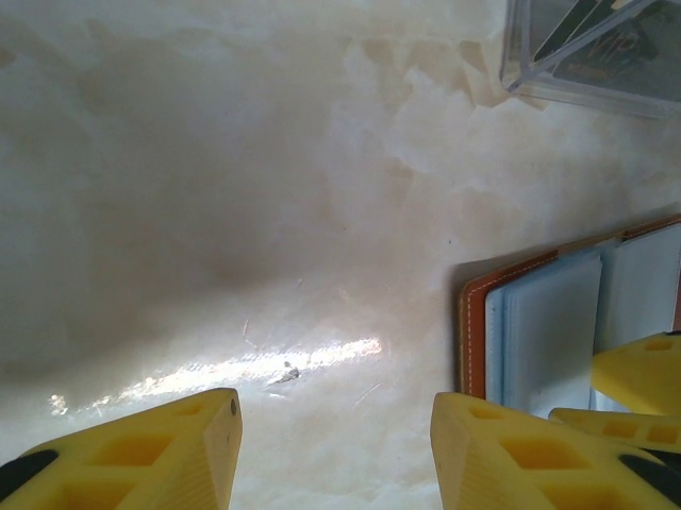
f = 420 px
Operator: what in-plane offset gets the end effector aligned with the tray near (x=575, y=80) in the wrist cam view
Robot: 88 mm right; 64 mm up
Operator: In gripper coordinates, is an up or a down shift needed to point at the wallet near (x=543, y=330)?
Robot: Down
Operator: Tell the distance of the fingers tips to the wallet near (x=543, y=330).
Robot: Approximately 110 mm
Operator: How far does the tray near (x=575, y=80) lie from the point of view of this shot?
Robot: Approximately 154 mm
